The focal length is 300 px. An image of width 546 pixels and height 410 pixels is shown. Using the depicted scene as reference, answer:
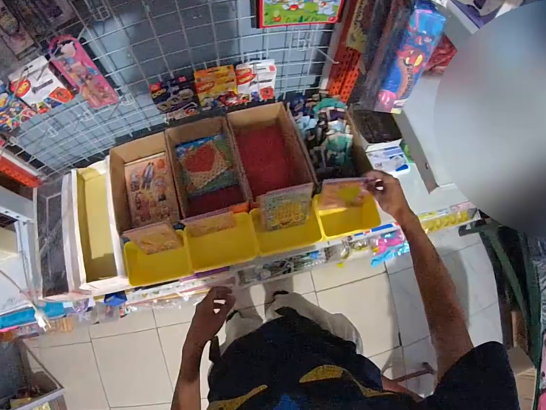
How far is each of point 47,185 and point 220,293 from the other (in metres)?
0.60

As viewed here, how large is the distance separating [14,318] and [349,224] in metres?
1.16

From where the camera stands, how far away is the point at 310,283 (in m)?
1.42

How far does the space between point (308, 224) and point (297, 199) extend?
4.07 inches

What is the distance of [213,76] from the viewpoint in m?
0.62

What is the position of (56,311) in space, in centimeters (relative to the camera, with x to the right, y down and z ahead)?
(-67.3, 31.8, 71.1)

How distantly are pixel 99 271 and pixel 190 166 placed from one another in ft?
1.25

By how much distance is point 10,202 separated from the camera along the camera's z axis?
595 millimetres

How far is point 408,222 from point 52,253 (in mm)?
837

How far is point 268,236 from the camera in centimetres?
73.9

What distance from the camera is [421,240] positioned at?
0.50 metres

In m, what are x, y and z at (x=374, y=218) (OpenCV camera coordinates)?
(0.322, 0.037, 0.914)

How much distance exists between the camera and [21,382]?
966mm

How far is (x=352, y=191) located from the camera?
0.69 meters

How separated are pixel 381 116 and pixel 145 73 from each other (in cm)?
66.8

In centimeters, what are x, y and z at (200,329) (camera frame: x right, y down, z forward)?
(-13.4, 23.0, 51.2)

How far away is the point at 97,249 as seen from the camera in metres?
0.70

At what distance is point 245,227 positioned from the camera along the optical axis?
0.71 meters
